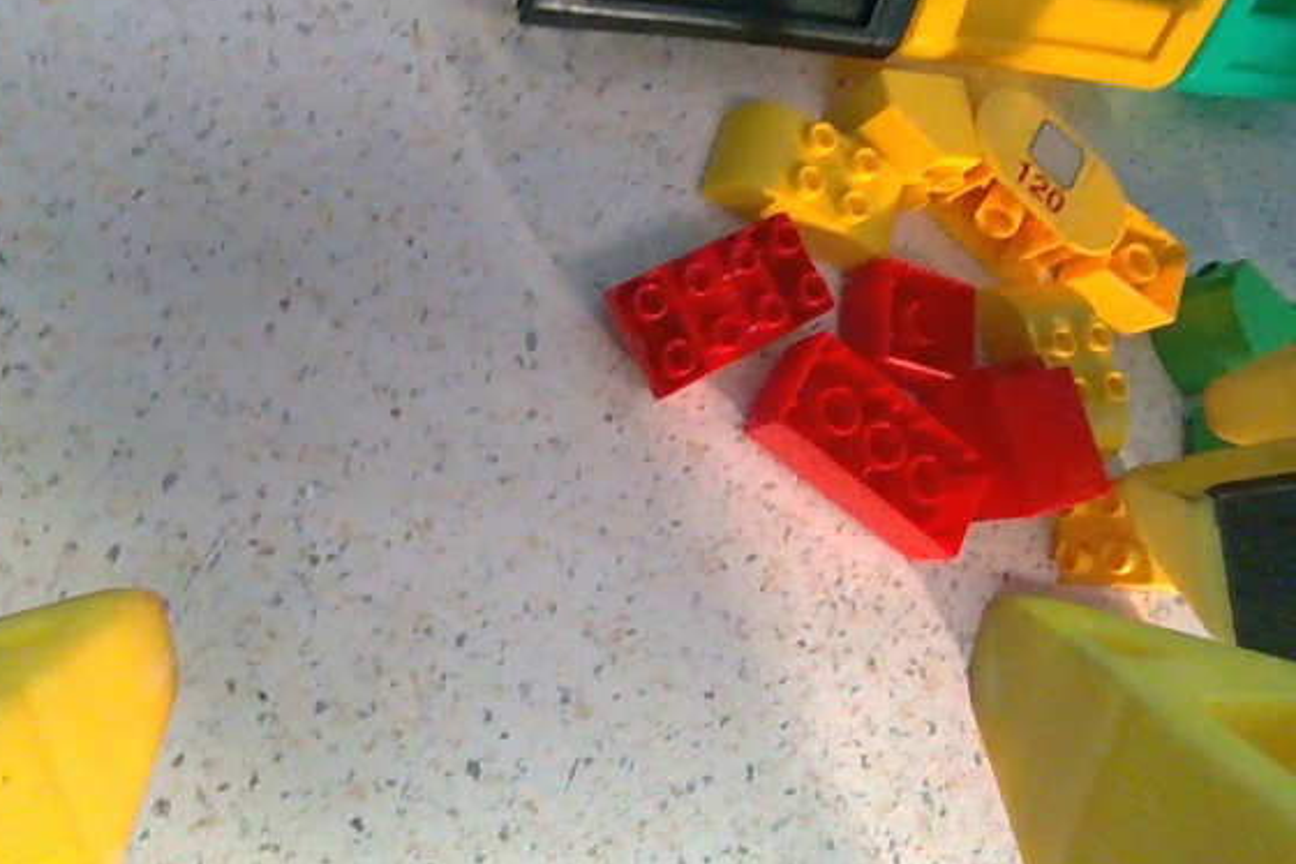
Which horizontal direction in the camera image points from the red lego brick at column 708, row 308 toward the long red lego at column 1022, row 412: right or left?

right

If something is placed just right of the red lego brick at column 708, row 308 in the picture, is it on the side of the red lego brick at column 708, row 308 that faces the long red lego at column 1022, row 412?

yes

